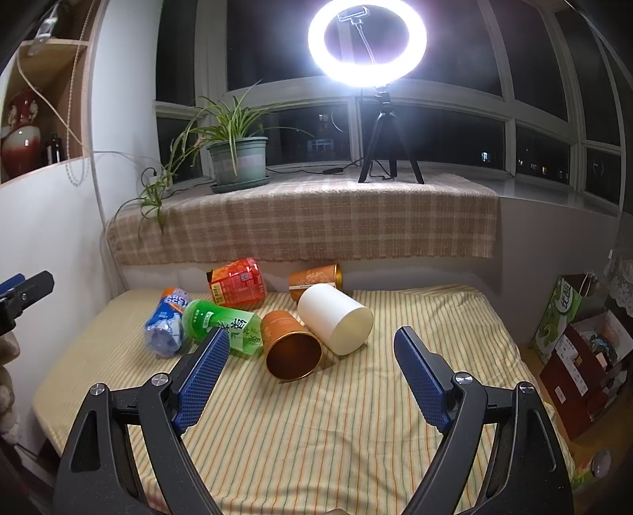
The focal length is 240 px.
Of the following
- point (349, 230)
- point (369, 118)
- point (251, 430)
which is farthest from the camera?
point (369, 118)

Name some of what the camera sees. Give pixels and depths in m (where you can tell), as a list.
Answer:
- green cup (222,323)
- white cup (337,317): 0.287 m
- potted plant (237,162)
- striped cloth (316,415): 0.231 m
- orange cup (290,347): 0.315 m
- tripod (384,104): 0.390 m

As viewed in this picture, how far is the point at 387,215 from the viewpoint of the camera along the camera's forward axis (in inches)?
15.65

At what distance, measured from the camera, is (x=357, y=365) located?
0.962ft

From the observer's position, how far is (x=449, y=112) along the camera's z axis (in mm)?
872

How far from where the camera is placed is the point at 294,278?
1.357ft

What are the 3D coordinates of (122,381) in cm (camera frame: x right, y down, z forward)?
(-29.3, 18.1, 25.5)

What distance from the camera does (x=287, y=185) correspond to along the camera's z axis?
1.579 ft

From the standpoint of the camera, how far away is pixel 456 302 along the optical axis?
1.200 ft

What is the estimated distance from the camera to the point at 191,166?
1.01 meters

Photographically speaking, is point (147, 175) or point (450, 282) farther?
point (147, 175)

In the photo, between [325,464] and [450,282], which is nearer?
[325,464]

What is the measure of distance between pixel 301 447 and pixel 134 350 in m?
0.33

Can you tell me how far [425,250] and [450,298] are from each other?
0.10 m

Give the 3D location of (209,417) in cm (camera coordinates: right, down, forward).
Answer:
(-12.2, 18.1, 22.6)

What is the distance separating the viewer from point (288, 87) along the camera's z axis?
2.923 feet

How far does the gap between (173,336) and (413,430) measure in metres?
0.33

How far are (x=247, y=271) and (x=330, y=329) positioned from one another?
0.19 meters
